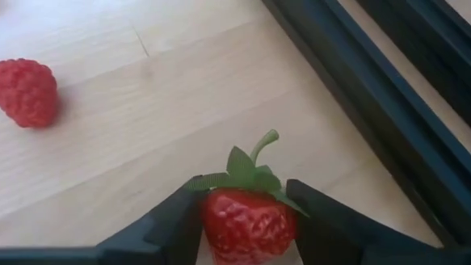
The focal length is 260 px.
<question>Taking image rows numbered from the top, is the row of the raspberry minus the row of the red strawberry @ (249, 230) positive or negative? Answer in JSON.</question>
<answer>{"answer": "negative"}</answer>
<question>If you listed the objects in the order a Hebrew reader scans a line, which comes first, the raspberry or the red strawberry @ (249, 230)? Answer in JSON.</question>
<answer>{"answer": "the red strawberry"}</answer>
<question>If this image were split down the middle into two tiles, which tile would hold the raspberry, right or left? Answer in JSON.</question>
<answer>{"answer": "left"}</answer>
